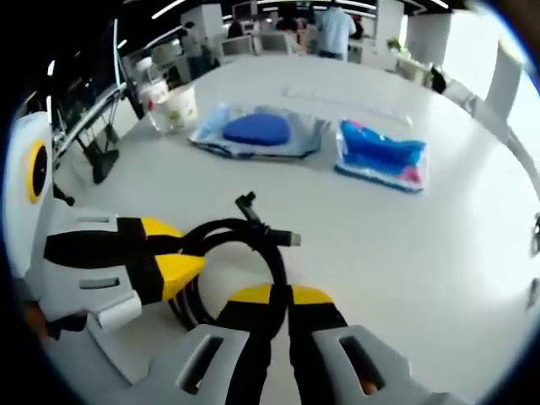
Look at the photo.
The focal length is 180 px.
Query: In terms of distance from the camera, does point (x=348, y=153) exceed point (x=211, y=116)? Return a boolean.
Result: False
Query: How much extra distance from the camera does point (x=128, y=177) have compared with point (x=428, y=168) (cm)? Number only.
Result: 3.3
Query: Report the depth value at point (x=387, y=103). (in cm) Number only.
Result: 33.5
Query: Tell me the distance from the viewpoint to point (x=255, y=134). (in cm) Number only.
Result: 24.5
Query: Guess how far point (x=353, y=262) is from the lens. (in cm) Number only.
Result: 15.1
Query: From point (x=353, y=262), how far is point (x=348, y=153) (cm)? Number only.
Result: 13.7
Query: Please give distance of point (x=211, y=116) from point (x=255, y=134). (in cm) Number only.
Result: 10.8
